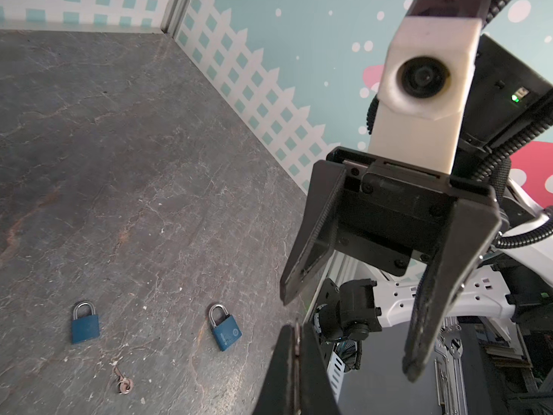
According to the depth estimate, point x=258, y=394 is 407 mm from the camera.
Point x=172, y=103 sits 582 mm from the camera.
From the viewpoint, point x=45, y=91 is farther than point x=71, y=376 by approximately 122 mm.
